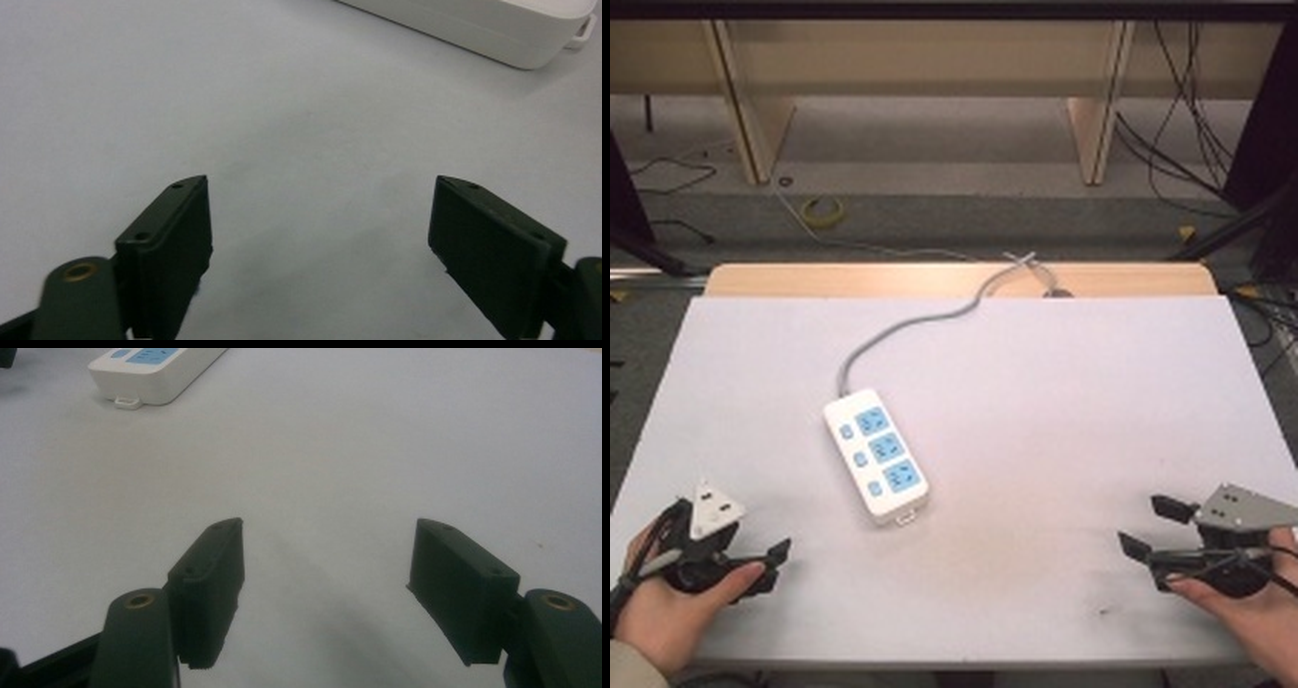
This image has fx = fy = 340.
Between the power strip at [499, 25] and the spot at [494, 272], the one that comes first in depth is the spot at [494, 272].
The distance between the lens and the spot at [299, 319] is 4.4 inches.
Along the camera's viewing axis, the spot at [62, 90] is 6.5 inches out.
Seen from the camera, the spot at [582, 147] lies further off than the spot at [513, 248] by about 2.8 inches.
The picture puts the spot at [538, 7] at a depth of 5.3 inches.
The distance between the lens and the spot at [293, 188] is 5.3 inches.
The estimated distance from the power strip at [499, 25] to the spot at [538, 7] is 0.6 inches.
